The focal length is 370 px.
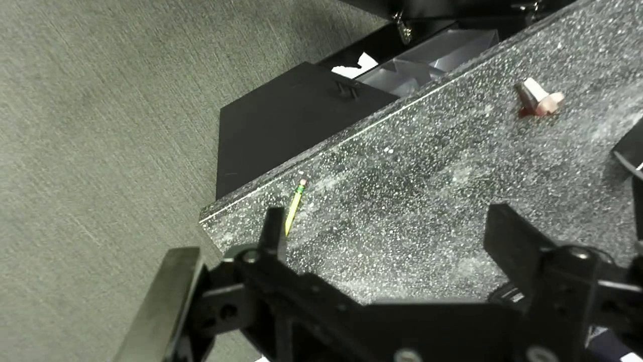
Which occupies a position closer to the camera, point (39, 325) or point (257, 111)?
point (257, 111)

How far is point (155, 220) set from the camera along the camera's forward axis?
1329 mm

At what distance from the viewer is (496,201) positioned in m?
0.55

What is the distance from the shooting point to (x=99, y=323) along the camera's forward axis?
1.43 m

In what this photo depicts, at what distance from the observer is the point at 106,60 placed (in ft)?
3.62

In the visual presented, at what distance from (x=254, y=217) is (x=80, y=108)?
97.2 centimetres

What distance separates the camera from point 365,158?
0.47 m

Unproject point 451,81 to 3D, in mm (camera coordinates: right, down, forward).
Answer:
(165, -125, 463)

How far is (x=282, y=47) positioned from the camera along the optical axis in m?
1.21

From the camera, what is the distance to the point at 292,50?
122.4cm

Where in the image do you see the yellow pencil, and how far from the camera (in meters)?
(295, 207), 0.462 meters

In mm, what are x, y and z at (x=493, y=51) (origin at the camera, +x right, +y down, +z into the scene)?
(221, -166, 471)

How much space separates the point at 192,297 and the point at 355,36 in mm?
1282

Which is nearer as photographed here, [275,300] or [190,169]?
[275,300]

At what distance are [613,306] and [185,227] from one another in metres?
1.39

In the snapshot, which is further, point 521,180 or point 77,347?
point 77,347

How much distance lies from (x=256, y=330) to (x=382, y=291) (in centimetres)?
46.8

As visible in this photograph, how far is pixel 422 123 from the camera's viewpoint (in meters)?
0.47

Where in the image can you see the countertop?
(412,201)
